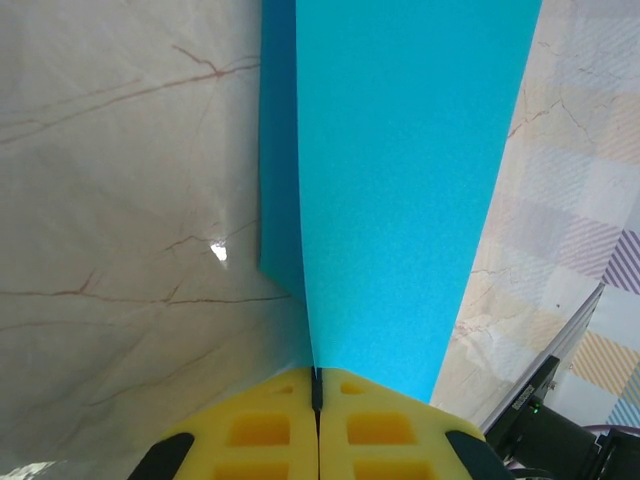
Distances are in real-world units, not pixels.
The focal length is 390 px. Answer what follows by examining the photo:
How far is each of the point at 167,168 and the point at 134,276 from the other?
19mm

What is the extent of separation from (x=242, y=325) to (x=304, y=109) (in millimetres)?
47

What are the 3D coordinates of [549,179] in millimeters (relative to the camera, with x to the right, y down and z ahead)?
(121, -32, 201)

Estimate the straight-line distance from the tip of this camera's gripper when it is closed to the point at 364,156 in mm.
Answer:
56

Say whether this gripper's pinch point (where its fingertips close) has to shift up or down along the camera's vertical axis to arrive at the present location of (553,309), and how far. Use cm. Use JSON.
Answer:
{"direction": "down", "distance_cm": 2.6}

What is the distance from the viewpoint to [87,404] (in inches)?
2.61

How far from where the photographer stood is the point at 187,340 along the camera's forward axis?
0.076m

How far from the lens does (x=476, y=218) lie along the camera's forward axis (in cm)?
15.2

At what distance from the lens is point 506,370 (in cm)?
30.2

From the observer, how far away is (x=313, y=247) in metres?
0.092

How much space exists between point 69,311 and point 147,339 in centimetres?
1.5

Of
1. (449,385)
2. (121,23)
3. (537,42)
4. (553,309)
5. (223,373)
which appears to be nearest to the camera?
(121,23)

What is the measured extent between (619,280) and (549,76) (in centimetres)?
56.9

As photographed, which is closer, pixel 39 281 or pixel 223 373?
pixel 39 281

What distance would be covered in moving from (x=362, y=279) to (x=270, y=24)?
6.8 cm

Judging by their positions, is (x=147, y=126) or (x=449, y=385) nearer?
(x=147, y=126)

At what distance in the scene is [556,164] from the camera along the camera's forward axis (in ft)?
0.660

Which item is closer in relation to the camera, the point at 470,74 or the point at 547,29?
the point at 470,74

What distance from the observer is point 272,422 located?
0.069 m

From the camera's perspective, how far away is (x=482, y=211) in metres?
0.153

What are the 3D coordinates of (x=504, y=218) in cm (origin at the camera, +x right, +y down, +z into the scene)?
(8.5, -1.0, 17.6)

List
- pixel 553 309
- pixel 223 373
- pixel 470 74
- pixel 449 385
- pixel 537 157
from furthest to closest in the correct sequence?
pixel 553 309
pixel 449 385
pixel 537 157
pixel 470 74
pixel 223 373

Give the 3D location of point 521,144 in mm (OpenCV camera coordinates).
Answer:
(84, -39, 158)

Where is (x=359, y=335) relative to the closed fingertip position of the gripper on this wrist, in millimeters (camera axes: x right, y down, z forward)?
(13, -7, 27)

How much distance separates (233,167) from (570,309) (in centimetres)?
47.1

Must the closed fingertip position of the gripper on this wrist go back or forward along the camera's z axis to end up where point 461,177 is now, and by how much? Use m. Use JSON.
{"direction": "forward", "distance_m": 0.039}

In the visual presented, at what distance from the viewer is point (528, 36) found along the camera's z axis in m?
0.129
